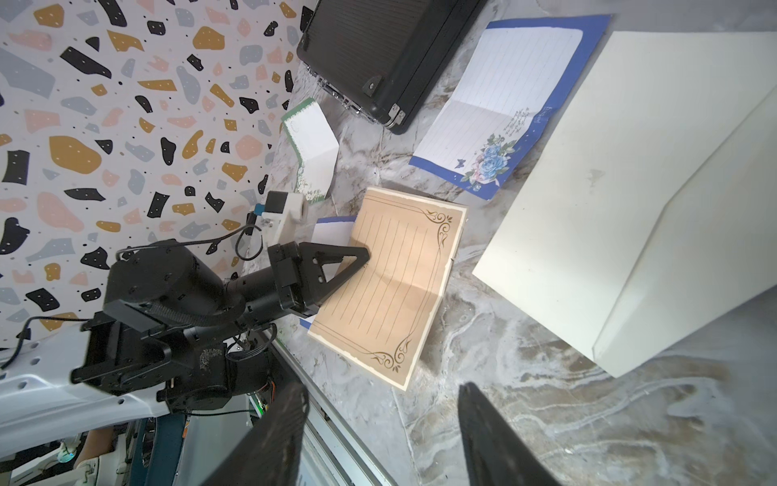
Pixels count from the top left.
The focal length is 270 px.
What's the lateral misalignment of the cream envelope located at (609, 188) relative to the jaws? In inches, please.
6.7 in to the right.
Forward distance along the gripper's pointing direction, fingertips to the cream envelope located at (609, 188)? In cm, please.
14.0 cm.
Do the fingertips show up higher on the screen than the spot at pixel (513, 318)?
No.
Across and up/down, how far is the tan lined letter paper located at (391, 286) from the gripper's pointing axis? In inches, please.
0.3 in to the right; 3.6 in down.
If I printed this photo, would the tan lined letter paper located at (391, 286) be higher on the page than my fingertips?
Yes.
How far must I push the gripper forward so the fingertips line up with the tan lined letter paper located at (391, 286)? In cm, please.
19.2 cm.
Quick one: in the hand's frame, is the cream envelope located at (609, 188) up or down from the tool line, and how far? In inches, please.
1.1 in up.
